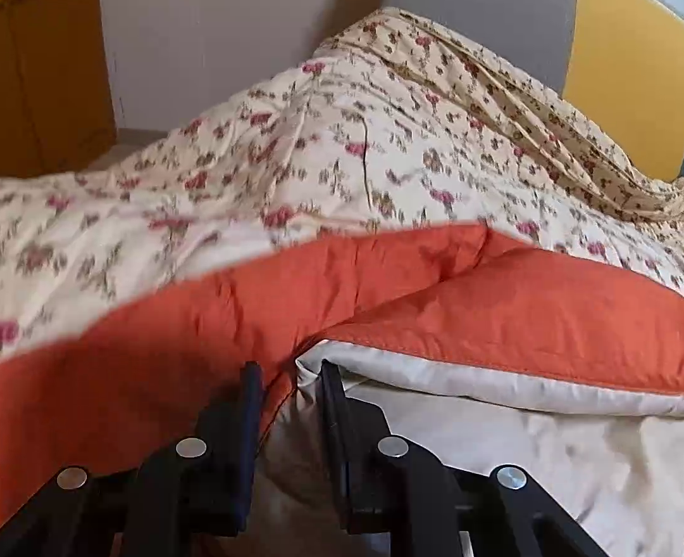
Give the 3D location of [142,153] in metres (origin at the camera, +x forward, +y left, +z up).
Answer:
(0.485, 0.279, 0.181)

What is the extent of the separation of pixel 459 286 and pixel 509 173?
0.64 metres

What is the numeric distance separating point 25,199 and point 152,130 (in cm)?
128.2

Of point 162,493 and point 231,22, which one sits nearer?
point 162,493

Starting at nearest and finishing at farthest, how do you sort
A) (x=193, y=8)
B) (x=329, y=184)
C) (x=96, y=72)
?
(x=329, y=184) < (x=193, y=8) < (x=96, y=72)

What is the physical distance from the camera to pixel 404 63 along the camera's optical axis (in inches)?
24.26

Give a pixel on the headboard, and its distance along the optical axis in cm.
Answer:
(574,38), 55.9 cm

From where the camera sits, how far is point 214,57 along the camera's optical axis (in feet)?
3.45

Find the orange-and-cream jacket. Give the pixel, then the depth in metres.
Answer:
(543, 316), 0.122 metres

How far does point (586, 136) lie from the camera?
1.944ft

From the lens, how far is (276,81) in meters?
0.47

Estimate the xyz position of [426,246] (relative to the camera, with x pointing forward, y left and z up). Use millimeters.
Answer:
(161, -35, 13)

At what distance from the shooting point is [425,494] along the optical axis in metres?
0.06

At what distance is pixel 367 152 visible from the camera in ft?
1.16

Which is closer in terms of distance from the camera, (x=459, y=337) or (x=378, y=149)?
(x=459, y=337)

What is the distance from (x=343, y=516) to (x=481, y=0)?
0.80 m

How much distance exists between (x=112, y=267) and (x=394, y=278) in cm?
14.6

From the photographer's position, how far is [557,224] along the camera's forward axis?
15.66 inches

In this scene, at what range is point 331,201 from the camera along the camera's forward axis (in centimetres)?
31.2
